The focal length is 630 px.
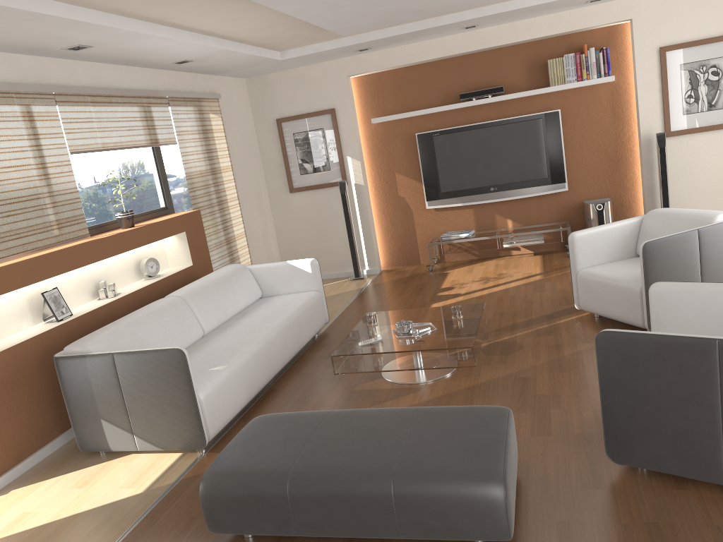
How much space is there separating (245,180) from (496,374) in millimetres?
4183

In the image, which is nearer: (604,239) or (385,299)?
(604,239)

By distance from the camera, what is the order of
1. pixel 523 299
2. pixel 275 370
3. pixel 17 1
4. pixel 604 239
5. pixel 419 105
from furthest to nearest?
pixel 419 105 → pixel 523 299 → pixel 604 239 → pixel 275 370 → pixel 17 1

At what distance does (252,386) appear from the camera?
4.07 m

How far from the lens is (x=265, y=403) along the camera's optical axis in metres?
4.16

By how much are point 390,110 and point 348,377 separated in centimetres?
395

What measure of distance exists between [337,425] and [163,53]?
3.55m

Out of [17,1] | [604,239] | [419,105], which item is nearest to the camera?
[17,1]

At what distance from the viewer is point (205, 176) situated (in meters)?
6.26

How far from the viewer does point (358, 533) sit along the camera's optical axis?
8.08 feet

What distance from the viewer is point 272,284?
558 centimetres

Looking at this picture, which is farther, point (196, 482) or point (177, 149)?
point (177, 149)

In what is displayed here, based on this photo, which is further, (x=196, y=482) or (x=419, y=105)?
(x=419, y=105)

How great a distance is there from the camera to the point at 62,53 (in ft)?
14.3

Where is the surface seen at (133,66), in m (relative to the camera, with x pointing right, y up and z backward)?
(-1.95, 1.74, -5.34)

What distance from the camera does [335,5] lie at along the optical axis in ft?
14.1

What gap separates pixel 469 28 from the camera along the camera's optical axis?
6398 mm

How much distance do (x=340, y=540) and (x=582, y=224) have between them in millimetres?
5392

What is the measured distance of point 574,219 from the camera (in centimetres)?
704

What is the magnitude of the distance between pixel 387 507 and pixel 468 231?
5.09m

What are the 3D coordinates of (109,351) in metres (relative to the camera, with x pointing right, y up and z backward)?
(-1.43, -0.46, -3.55)

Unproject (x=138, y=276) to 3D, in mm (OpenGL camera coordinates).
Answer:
(-1910, -51, -5369)

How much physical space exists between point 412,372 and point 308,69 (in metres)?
4.30
